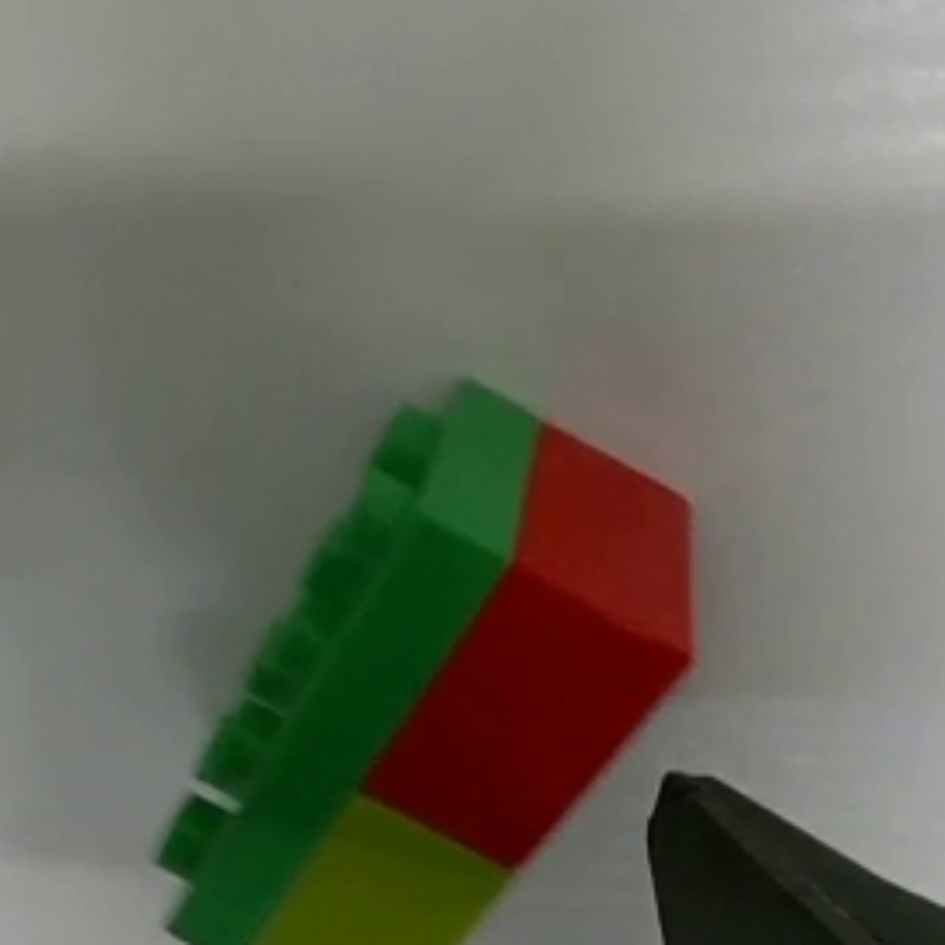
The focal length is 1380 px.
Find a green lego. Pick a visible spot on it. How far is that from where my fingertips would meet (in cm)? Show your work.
Where the fingertips would meet: at (311, 801), depth: about 14.9 cm
Green lego: at (407, 565), depth: about 12.1 cm
Ahead = object depth - fingertip depth = 12.1 - 14.9 = -2.8 cm
Right of the fingertips: about 0.9 cm
Down from the fingertips: about -2.5 cm
Total distance = sqrt(ahead^2 + right^2 + down^2) = sqrt((-2.8)^2 + 0.9^2 + (-2.5)^2) = 3.9 cm
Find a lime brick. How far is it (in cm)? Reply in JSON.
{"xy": [393, 897], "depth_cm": 14.1}
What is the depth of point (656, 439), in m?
0.14
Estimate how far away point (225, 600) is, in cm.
16.6
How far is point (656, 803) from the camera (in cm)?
15.7
